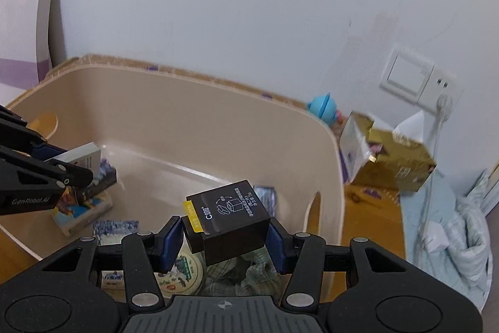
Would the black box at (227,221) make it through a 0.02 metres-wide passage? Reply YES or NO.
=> NO
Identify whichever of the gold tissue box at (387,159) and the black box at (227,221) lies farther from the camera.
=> The gold tissue box
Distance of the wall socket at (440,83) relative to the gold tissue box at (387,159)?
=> 0.239 metres
